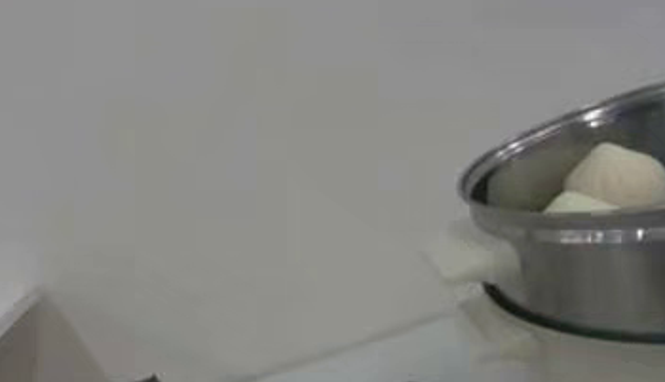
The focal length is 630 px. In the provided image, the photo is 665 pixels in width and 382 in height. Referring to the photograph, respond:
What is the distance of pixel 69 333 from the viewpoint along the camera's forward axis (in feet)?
2.38

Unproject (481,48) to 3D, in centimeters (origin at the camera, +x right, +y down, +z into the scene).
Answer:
(15.4, -14.8, 69.3)

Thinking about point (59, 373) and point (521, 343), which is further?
point (59, 373)

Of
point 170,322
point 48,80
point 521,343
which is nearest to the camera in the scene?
point 521,343

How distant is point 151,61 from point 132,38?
0.03 meters

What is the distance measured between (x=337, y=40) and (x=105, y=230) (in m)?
0.34

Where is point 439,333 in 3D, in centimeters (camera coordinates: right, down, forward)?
(11.8, 15.9, 70.4)

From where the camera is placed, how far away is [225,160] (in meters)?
0.70

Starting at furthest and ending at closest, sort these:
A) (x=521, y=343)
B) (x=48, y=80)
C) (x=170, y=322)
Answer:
(x=170, y=322)
(x=48, y=80)
(x=521, y=343)

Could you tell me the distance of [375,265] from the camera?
2.403ft

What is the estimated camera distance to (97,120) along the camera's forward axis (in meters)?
0.69

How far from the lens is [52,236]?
0.70m

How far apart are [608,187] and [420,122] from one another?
25.1 centimetres

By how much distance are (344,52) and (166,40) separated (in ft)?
0.63

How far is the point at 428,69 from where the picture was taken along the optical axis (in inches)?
27.35

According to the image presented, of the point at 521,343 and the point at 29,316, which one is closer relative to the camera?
the point at 521,343

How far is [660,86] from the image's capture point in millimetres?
521

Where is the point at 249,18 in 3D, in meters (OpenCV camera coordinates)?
(-0.090, -0.183, 0.675)

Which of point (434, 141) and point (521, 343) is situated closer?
point (521, 343)

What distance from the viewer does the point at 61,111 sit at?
2.234 feet

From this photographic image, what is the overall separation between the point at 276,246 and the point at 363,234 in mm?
101

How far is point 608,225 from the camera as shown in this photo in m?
0.32
